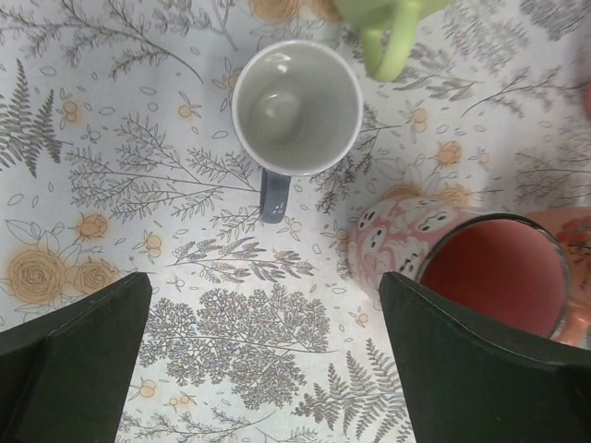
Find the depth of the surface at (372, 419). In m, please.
0.340
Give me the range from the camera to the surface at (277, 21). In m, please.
0.279
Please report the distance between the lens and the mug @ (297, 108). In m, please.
0.291
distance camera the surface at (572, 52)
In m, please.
0.319
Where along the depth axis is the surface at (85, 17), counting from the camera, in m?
0.259
